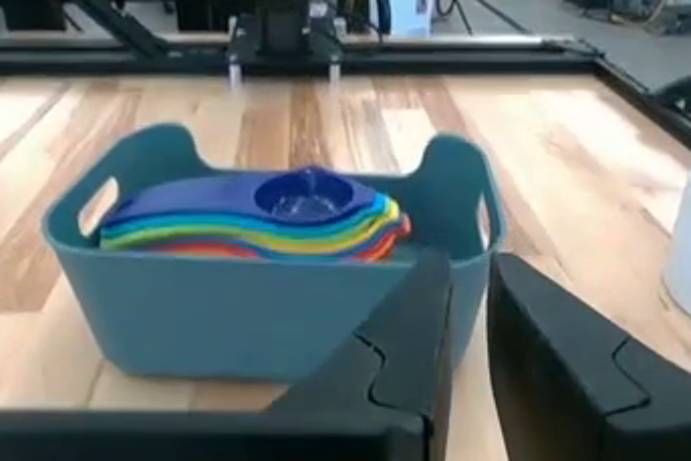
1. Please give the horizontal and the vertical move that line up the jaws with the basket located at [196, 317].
10.3 centimeters to the left / 10.4 centimeters down
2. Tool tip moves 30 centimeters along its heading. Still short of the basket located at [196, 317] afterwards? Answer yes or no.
no
